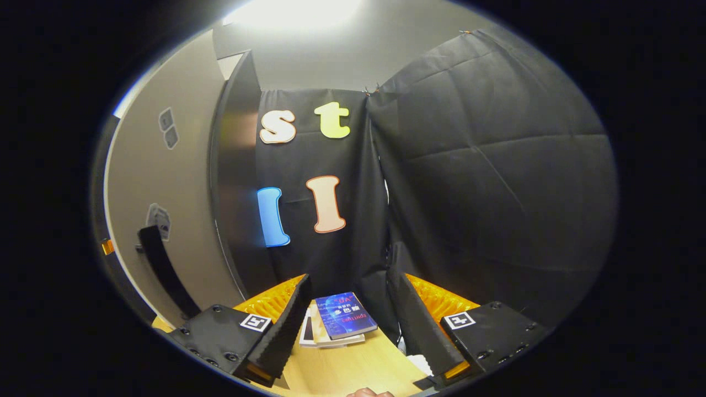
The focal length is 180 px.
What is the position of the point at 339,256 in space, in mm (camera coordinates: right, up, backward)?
(-81, -331, -902)

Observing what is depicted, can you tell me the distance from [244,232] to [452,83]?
82.0 cm

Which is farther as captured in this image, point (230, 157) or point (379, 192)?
point (379, 192)

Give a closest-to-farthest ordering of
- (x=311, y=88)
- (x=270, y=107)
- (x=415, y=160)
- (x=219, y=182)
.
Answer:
1. (x=219, y=182)
2. (x=415, y=160)
3. (x=270, y=107)
4. (x=311, y=88)

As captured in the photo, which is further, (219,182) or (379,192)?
(379,192)

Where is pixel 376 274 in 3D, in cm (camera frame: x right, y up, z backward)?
(12.6, -45.9, -91.2)

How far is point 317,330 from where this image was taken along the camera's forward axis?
1.512 ft

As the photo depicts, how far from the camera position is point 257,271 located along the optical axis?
15.33 inches

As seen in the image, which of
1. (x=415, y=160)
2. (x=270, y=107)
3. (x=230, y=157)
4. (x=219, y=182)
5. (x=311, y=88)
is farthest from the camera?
(x=311, y=88)

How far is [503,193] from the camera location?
0.354 m

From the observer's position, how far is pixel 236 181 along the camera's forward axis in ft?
1.152

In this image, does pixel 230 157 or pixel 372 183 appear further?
pixel 372 183

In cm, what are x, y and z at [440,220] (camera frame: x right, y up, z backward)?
(31.5, -7.5, -59.1)

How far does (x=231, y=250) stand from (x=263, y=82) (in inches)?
43.65

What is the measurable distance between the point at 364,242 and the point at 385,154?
0.534 metres

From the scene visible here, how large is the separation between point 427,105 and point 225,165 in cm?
68.2

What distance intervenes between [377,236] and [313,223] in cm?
33.8

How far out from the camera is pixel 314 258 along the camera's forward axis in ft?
2.766

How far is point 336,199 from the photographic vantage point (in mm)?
886

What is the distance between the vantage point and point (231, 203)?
0.312 metres

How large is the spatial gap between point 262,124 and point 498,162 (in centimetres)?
98.3

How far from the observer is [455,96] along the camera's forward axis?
414 mm

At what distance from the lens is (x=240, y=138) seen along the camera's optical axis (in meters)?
0.363
